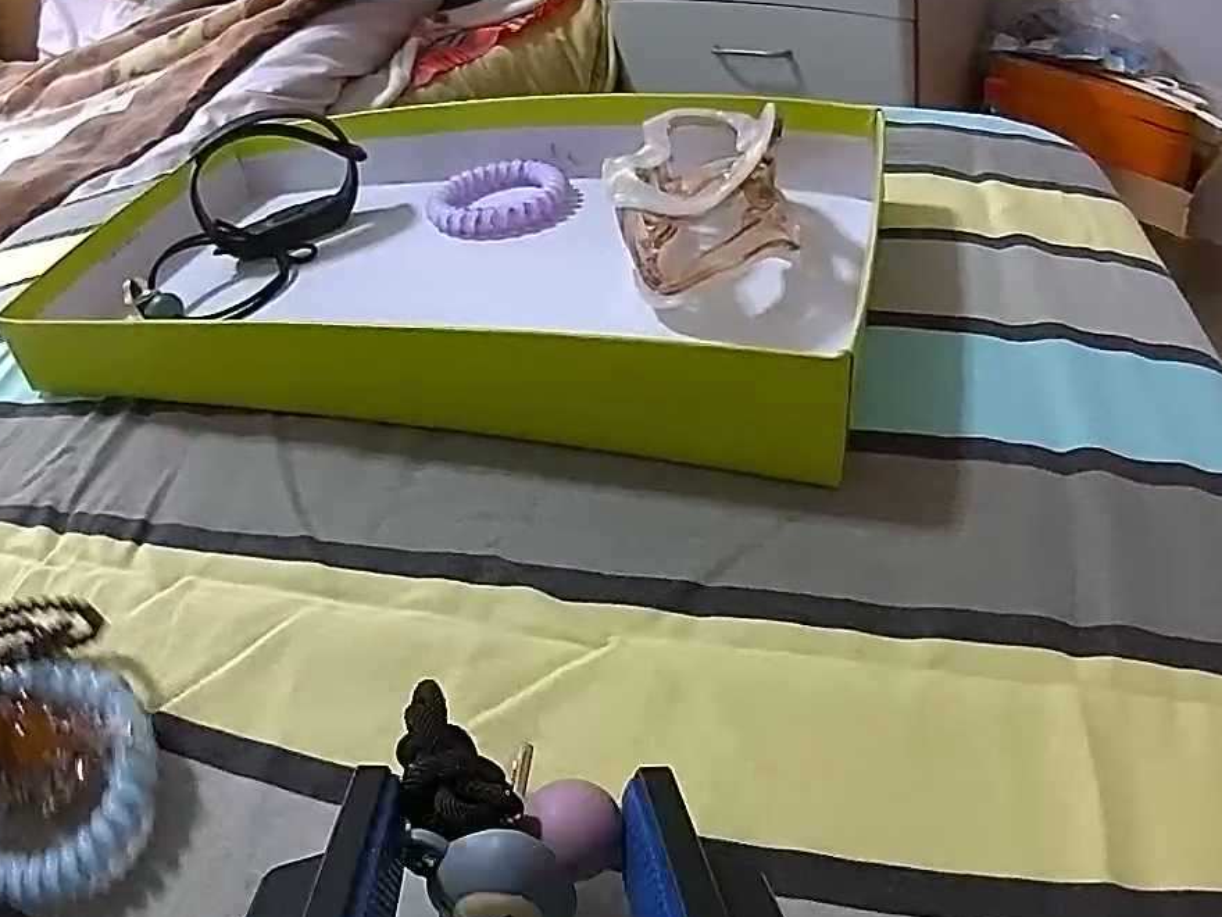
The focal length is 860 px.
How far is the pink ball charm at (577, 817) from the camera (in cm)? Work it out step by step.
Real size ≈ 1.4 cm
Edges: (558, 781), (605, 869)
Apparent size = √((605 − 558)² + (869 − 781)²) = 100 px
Distance from the camera = focal length × real size / apparent size = 860 × 1.4 / 100 = 12.0 cm
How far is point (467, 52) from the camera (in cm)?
85.3
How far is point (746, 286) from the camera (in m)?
0.223
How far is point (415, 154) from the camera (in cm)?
30.9
